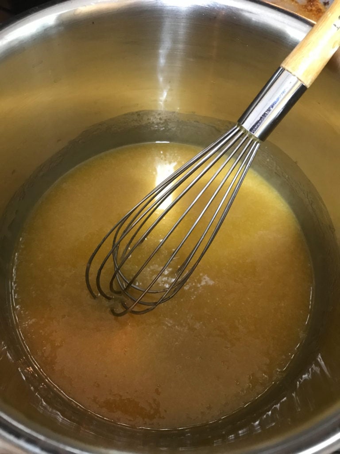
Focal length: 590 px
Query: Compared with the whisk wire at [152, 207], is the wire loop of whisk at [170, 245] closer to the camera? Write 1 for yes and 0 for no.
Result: 0
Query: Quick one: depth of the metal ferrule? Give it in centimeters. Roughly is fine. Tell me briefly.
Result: Maybe 29 centimeters.
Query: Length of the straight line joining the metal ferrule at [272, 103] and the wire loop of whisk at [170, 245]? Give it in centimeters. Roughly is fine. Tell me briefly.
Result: roughly 14 centimeters
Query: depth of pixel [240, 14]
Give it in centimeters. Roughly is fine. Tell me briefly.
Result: About 34 centimeters.
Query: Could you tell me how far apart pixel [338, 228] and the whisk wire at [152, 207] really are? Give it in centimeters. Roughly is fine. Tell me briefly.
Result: Around 12 centimeters, point to point.
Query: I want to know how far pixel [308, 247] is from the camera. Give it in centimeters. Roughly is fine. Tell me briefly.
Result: Looks like 42 centimeters.
